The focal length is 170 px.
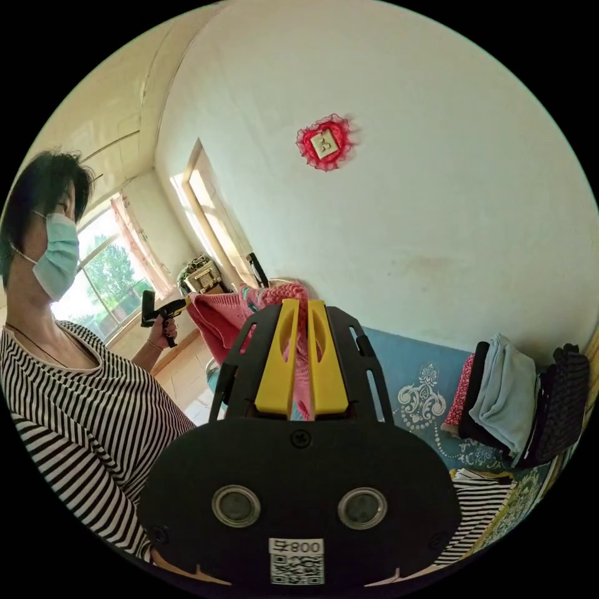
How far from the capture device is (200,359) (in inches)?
96.40

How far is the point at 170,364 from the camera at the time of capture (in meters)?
2.59

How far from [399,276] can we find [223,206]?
5.105 ft

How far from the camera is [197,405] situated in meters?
1.68

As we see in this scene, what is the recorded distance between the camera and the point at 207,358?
238.2 cm

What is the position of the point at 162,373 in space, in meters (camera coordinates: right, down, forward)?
(-2.533, 1.265, 2.425)

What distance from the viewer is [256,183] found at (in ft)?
2.94

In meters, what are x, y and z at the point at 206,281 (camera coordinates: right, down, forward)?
(-1.307, -0.309, 2.194)

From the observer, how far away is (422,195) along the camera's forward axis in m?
0.45

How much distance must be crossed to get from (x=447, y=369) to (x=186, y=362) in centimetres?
328.0

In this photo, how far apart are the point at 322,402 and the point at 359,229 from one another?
776mm

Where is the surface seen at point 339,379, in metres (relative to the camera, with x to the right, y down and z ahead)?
(0.016, 0.032, 0.068)

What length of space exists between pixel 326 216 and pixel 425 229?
1.471 feet

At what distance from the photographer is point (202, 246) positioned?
2232 millimetres

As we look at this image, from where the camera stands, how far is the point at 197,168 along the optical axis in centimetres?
123.4

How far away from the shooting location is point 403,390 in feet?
2.11

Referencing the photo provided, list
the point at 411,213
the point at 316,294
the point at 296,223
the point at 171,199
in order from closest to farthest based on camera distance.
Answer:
the point at 411,213
the point at 296,223
the point at 316,294
the point at 171,199

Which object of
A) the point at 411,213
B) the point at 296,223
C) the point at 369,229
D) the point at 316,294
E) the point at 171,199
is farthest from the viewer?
the point at 171,199

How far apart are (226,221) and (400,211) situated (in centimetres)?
152.0

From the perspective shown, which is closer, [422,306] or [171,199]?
[422,306]

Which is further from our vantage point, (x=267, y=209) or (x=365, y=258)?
(x=267, y=209)

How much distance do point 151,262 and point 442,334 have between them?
3.51m

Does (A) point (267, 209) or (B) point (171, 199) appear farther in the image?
(B) point (171, 199)
